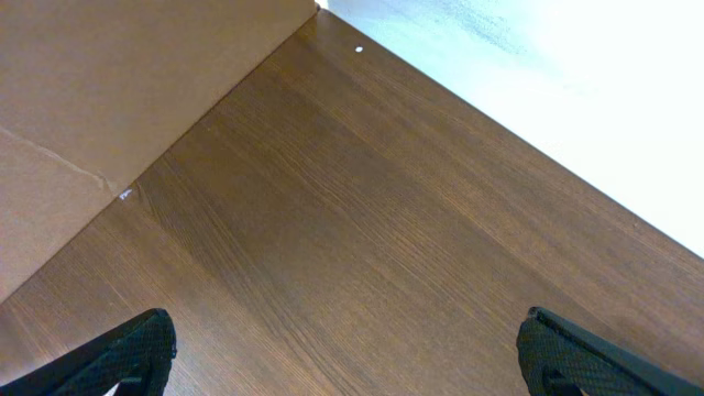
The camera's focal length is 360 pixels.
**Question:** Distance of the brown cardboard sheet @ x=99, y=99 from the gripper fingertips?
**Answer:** 0.441 m

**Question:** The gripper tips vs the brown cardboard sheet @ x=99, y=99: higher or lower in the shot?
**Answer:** lower

